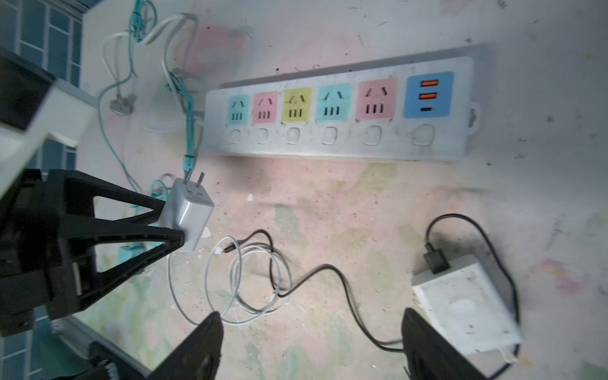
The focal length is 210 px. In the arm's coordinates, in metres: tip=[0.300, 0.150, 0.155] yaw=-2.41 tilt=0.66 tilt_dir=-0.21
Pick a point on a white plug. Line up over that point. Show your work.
White plug: at (188, 205)
Spot straight below the gripper: (365, 255)
Offset right in the image ≈ -0.130 m
Offset up in the image ≈ 0.048 m
Image right, in the arm's axes = (cos(yaw), sin(yaw)) = (cos(-2.41), sin(-2.41)) = (-0.744, -0.668)
Image up, in the arm's axes = (-sin(yaw), cos(yaw)) = (0.668, -0.744)
Move = offset right × image right + offset up × image up = -0.130 × (-0.744, -0.668) + 0.048 × (0.668, -0.744) = (0.129, 0.051) m
Target = tip + move = (0.300, 0.150) + (0.129, 0.051) = (0.429, 0.201) m
Distance to move = √(0.129² + 0.051²) = 0.139 m
Lined up before moving (within 0.02 m)? 0.139 ≥ 0.02, so no
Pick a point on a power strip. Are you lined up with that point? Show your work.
Power strip: at (393, 112)
Spot straight below the gripper: (365, 255)
Offset right in the image ≈ 0.032 m
Offset up in the image ≈ 0.125 m
Image right, in the arm's axes = (cos(yaw), sin(yaw)) = (cos(-2.41), sin(-2.41)) = (-0.744, -0.668)
Image up, in the arm's axes = (-sin(yaw), cos(yaw)) = (0.668, -0.744)
Move = offset right × image right + offset up × image up = 0.032 × (-0.744, -0.668) + 0.125 × (0.668, -0.744) = (0.060, -0.114) m
Target = tip + move = (0.300, 0.150) + (0.060, -0.114) = (0.360, 0.036) m
Distance to move = √(0.060² + (-0.114)²) = 0.129 m
Lined up (within 0.02 m)? 0.129 ≥ 0.02, so no
